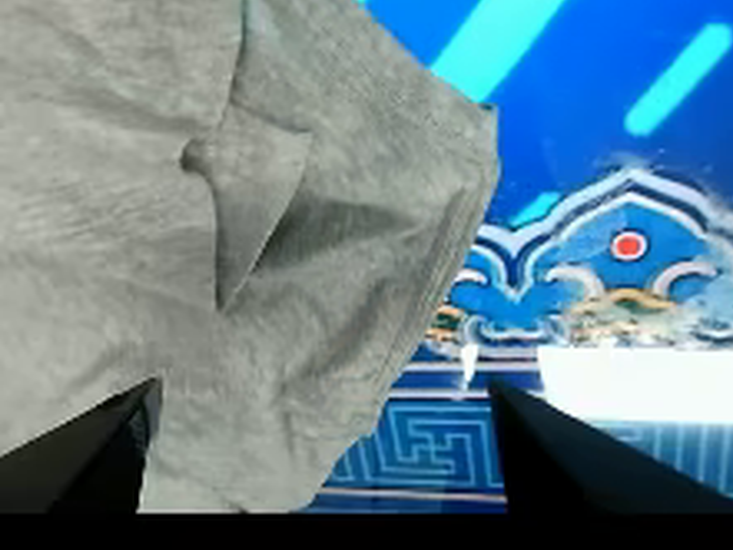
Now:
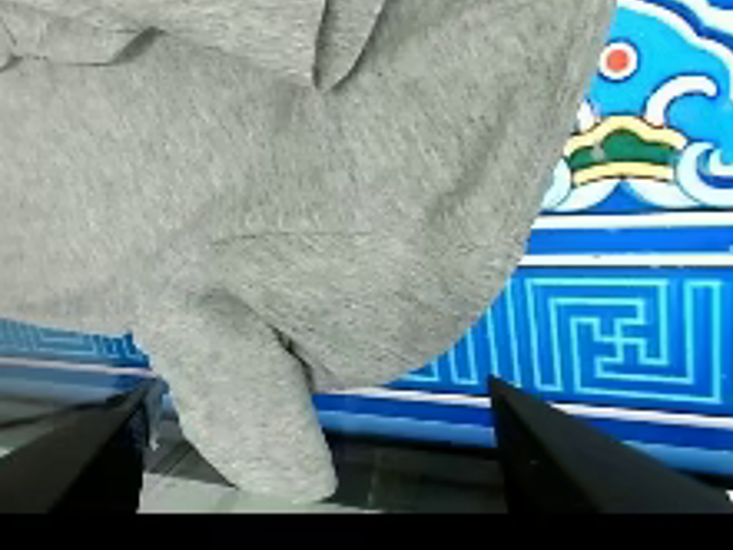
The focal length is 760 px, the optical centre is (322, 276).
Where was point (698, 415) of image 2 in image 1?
hidden
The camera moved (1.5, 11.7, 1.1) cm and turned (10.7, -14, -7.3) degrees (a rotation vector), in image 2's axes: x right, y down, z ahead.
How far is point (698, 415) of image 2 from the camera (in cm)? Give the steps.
Same point in image 1: hidden, so can't triangulate
Depth ≈ 27.7 cm
